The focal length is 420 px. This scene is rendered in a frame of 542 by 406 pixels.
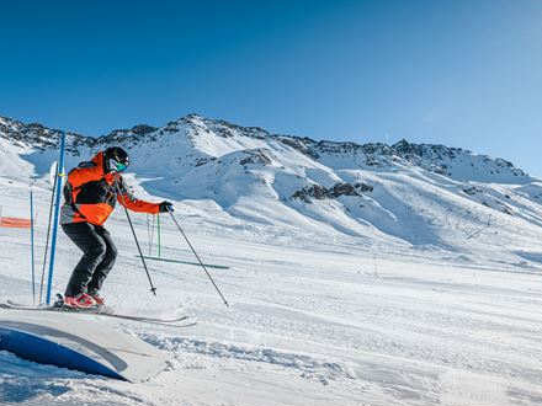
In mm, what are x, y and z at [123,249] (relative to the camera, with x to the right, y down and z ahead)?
(-4844, 1525, 13300)

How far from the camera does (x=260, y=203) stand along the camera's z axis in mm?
76155

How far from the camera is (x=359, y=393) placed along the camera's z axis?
303 centimetres

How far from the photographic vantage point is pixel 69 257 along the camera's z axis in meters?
9.84

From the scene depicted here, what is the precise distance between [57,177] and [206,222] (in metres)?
40.6

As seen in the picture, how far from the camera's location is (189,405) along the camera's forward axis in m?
2.37

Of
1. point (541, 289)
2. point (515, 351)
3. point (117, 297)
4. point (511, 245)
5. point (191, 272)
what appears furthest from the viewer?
point (511, 245)

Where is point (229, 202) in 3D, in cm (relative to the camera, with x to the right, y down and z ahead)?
(-778, -4, 7675)

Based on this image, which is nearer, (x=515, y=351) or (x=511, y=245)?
(x=515, y=351)

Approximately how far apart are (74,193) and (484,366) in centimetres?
474

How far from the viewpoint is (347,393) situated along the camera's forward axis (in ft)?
9.83

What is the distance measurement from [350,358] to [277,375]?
97cm

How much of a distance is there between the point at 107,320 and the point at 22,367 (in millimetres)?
1891

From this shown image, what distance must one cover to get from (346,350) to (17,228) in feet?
55.4

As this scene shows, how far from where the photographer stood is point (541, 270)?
38330 millimetres

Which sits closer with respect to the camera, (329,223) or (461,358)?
(461,358)

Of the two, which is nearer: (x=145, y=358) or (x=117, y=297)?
(x=145, y=358)

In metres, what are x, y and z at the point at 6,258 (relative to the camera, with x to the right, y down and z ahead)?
(-5.38, 1.14, 8.02)

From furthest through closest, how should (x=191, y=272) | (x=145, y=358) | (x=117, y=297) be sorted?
(x=191, y=272) > (x=117, y=297) > (x=145, y=358)

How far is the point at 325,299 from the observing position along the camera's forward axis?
757cm

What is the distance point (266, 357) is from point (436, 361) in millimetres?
1749

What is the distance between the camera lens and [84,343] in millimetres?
2694

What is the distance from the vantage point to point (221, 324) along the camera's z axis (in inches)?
188
